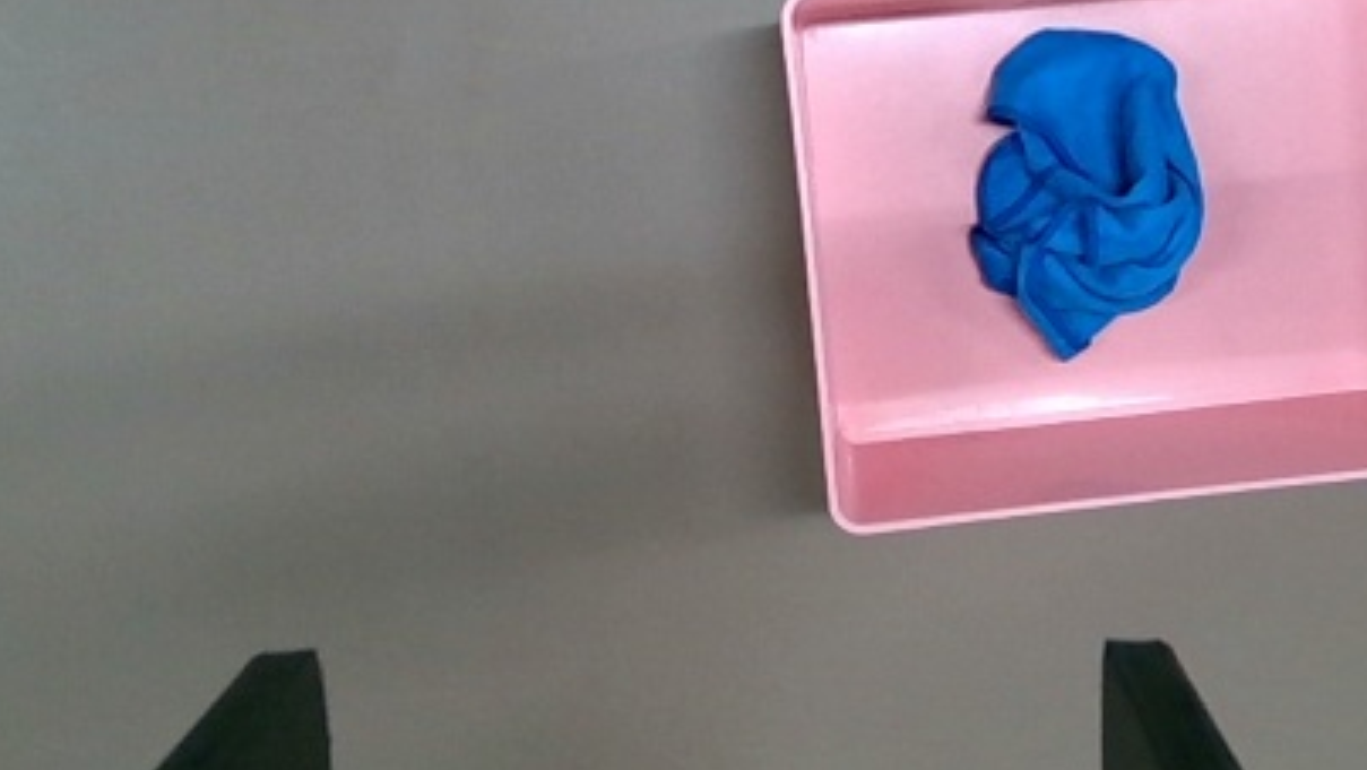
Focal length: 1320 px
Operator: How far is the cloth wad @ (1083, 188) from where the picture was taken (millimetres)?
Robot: Looks like 626 mm.
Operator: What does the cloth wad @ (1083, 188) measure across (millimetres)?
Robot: I'd estimate 108 mm.
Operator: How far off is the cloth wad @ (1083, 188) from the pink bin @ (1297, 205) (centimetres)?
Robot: Somewhere around 12.4 cm.
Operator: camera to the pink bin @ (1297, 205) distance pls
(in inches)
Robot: That's 26.2 in.
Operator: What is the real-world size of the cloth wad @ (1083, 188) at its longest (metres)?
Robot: That's around 0.159 m.
